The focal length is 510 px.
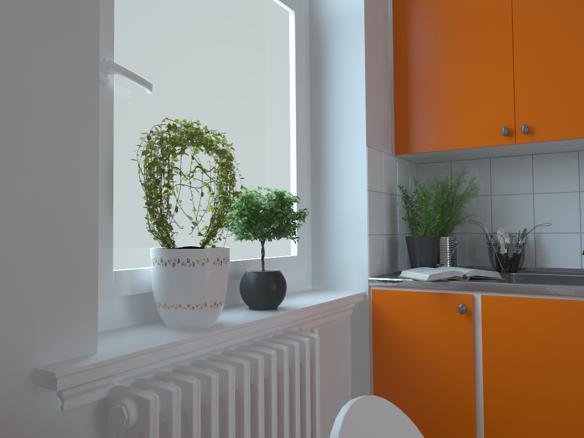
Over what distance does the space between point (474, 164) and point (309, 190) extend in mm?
897

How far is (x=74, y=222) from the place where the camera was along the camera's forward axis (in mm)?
1025

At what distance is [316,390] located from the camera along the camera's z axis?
1.59 meters

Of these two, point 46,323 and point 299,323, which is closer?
point 46,323

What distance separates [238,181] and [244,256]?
270mm

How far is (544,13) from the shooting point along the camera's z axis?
206 cm

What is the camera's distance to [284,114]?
2059mm

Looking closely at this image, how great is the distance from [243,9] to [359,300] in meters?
1.22

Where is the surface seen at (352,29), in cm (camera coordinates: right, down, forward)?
(32, -79, 217)

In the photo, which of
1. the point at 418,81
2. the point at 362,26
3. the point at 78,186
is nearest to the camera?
the point at 78,186

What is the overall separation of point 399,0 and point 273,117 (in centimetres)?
95

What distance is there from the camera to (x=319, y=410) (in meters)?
1.59

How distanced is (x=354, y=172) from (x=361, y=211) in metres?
0.17

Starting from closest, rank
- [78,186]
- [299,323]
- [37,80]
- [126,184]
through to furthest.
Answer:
[37,80] < [78,186] < [126,184] < [299,323]

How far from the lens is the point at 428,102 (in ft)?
7.55

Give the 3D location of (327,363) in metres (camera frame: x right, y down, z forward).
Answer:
(0.20, 0.58, 1.95)

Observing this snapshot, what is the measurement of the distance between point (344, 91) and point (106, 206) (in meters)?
1.26

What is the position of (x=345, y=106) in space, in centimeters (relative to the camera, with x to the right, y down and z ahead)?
(30, -46, 218)

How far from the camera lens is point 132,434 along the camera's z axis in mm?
1030

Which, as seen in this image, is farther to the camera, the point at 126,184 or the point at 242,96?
the point at 242,96

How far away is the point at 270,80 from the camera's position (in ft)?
6.48

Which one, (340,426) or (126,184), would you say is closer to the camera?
(340,426)

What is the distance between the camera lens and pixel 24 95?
0.94m
